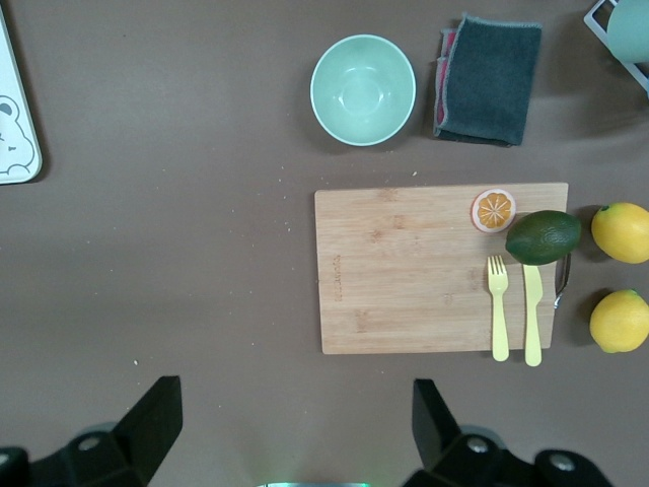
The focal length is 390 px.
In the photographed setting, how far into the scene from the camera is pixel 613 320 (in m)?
0.511

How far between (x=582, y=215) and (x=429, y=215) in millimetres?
210

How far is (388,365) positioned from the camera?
591 mm

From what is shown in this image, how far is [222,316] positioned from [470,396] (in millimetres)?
395

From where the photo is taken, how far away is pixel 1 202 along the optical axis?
1.801 feet

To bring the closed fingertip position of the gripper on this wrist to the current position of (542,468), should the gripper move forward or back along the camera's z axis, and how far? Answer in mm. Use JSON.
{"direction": "back", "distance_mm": 69}

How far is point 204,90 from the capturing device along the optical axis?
503 millimetres

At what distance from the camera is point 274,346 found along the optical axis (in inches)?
23.24

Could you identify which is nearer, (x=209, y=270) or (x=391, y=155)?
(x=391, y=155)

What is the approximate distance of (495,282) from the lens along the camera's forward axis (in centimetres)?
52.6

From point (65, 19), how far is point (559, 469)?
645 millimetres

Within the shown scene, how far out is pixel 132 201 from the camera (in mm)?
542

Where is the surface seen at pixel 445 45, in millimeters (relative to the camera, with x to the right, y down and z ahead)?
(144, -243, 473)

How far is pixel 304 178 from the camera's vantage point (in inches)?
20.71

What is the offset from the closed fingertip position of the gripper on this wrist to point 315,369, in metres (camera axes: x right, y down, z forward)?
(-0.006, 0.130, 0.434)

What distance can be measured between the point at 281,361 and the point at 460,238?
1.044 feet

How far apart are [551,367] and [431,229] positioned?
290 mm

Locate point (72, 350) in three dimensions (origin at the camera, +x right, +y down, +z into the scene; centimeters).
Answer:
(-39.5, 16.3, 60.2)

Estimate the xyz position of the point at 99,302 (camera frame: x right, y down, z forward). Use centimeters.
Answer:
(-33.9, 8.6, 58.2)

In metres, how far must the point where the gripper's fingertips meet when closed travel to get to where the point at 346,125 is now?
0.384

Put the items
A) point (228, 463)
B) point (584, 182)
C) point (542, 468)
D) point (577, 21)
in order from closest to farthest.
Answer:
1. point (542, 468)
2. point (577, 21)
3. point (584, 182)
4. point (228, 463)

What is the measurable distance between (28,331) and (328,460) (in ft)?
1.677

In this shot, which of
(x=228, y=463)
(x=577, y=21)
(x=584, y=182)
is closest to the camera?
(x=577, y=21)

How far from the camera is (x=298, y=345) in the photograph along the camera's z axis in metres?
0.588

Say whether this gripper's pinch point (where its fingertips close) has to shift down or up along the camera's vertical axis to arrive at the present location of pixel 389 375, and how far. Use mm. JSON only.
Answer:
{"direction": "down", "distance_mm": 139}
